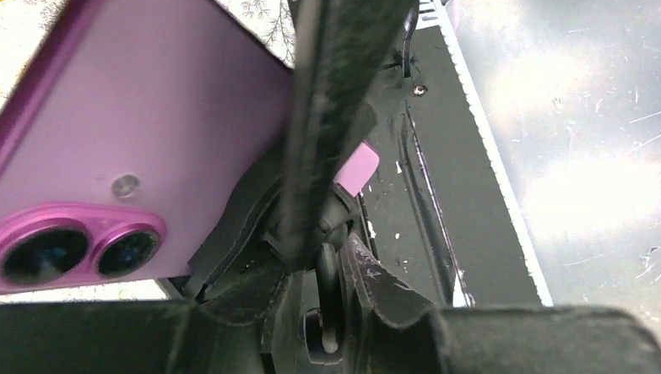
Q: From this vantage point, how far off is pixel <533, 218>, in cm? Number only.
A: 31
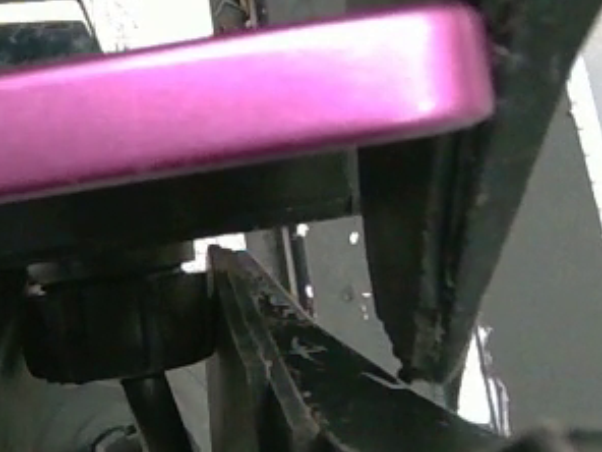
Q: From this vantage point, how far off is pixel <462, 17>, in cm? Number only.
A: 5
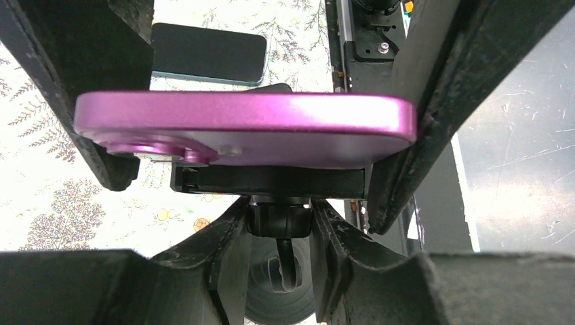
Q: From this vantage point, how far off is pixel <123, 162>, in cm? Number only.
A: 10
